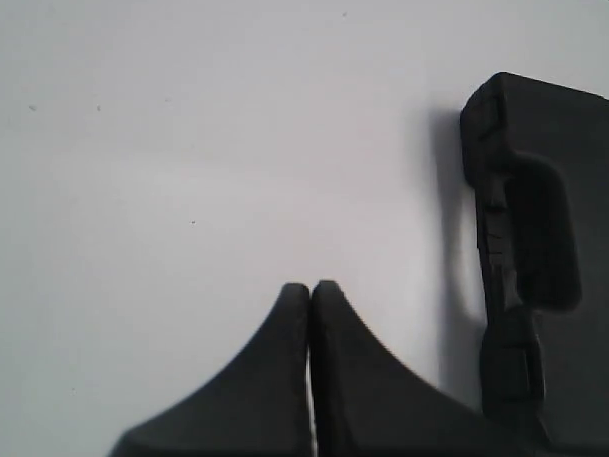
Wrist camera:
(1) When you look at this photo, can you tell me which of the two, the spot at pixel 174,166 or the spot at pixel 379,343, is positioned farther away from the camera that took it?
Solution: the spot at pixel 174,166
(2) distance from camera to the spot at pixel 330,189?
Solution: 383 mm
(3) In this picture, how far from the camera is the spot at pixel 421,282?
Solution: 370 mm
